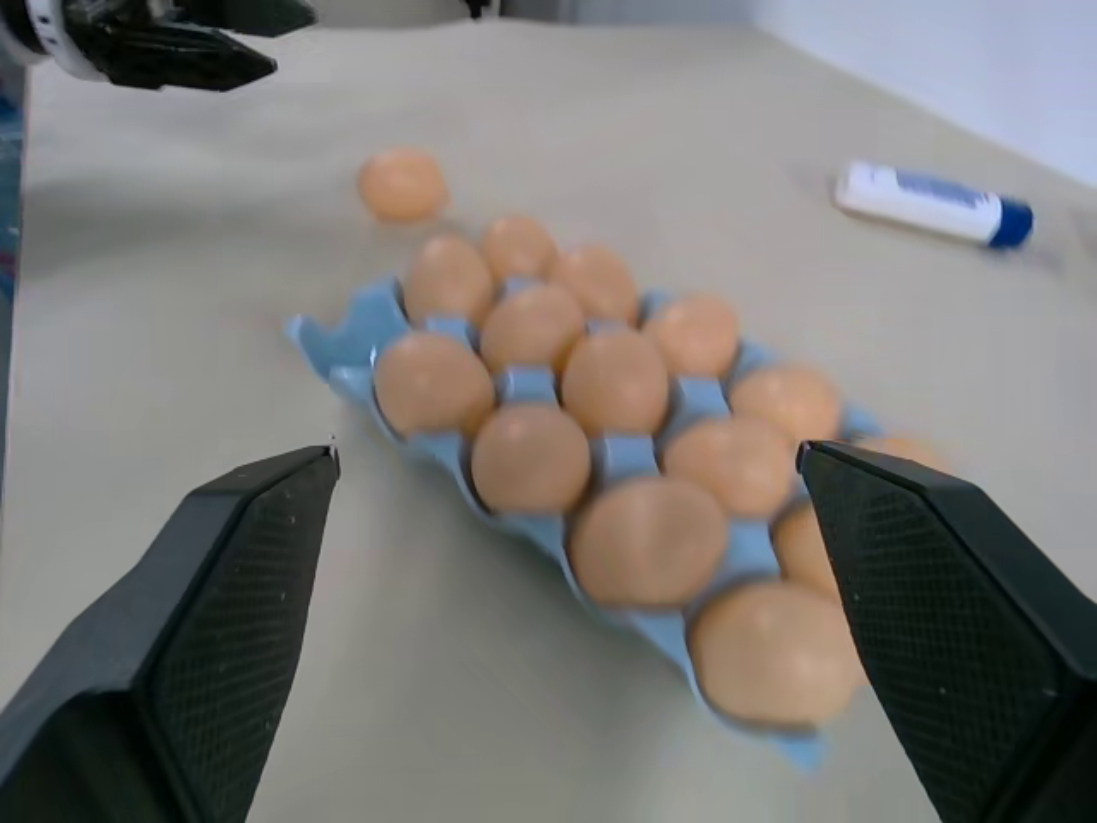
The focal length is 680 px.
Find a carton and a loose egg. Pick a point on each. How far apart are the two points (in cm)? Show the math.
Carton: pixel (360, 335), depth ≈ 29.0 cm
Loose egg: pixel (401, 180), depth ≈ 37.8 cm
Gap across the image ≈ 9.6 cm
Depth gap = 37.8 − 29.0 = 8.8 cm
Total distance = √(gap across the image² + depth gap²) = √(9.6² + 8.8²) = 13.0 cm
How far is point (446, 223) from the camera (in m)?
0.408
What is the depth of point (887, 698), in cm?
7.9
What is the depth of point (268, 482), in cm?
7.9
